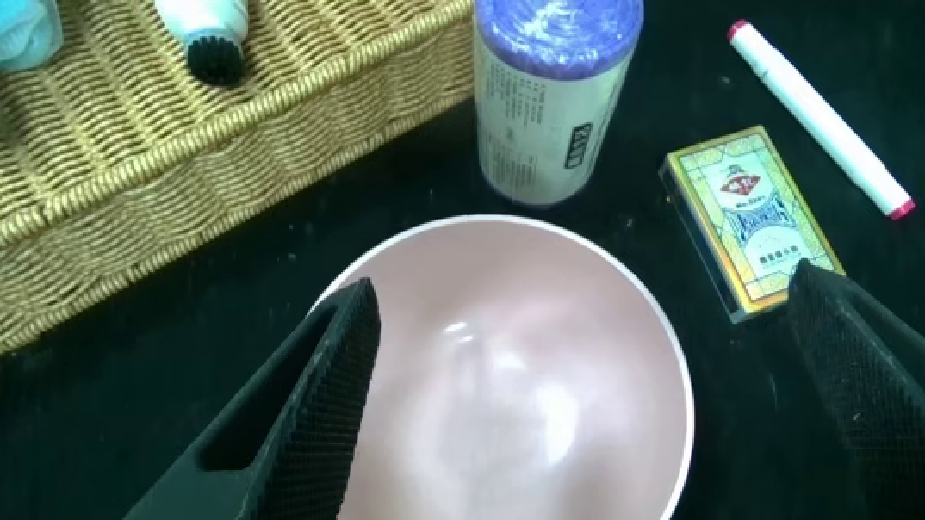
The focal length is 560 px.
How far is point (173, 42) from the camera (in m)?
0.306
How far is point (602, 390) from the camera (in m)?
0.253
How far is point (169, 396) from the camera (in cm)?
25.8
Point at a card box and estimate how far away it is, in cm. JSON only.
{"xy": [753, 219], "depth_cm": 29.2}
